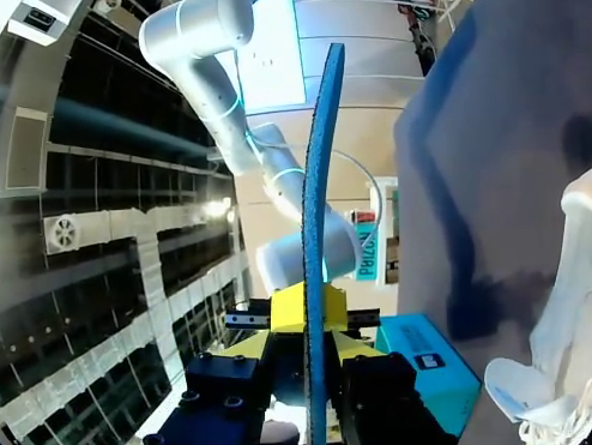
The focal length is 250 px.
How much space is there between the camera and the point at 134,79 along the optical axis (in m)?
4.108

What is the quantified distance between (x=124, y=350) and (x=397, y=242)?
5.249 metres

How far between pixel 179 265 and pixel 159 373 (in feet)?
9.170

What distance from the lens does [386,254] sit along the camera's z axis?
1.665 meters

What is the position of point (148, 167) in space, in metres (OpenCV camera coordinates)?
(-3.396, -1.301, 5.027)

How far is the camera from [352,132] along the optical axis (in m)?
2.017

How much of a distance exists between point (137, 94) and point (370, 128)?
16.833 feet

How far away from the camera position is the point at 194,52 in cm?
31.0

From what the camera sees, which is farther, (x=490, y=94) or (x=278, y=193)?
(x=278, y=193)

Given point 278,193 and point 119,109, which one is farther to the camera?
point 119,109

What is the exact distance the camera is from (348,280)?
2.365 m

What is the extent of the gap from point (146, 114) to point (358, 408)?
614.6 cm

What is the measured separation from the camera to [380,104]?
76.61 inches

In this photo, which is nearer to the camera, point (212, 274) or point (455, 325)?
point (455, 325)

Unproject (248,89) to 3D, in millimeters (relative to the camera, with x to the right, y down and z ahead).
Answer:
(-367, -1030, 1745)

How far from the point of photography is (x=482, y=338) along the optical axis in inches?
12.30

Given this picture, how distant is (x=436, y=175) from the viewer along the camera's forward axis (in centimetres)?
54.5

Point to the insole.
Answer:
(313, 204)
